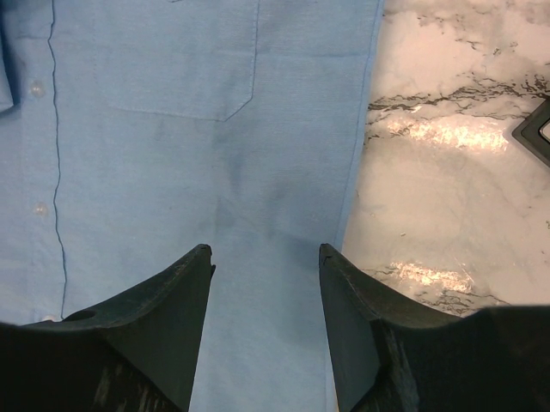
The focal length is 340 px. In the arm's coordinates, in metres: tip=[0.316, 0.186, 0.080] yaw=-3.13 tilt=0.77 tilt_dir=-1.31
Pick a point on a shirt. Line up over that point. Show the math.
Shirt: at (168, 126)
Spot straight below the gripper: (290, 226)
Offset right in the image ≈ -0.078 m
Offset up in the image ≈ 0.063 m
Image right, in the arm's axes = (cos(yaw), sin(yaw)) = (cos(-3.13), sin(-3.13)) = (-1.000, -0.012)
Image up, in the arm's axes = (-sin(yaw), cos(yaw)) = (0.012, -1.000)
Move = offset right * image right + offset up * image up = -0.078 * (-1.000, -0.012) + 0.063 * (0.012, -1.000) = (0.079, -0.062) m
Goal = tip + move = (0.316, 0.186) + (0.079, -0.062) = (0.395, 0.124) m
Length of the move = sqrt(0.079^2 + (-0.062)^2) = 0.100 m
Lined up before the move (within 0.02 m)? 0.100 >= 0.02, so no
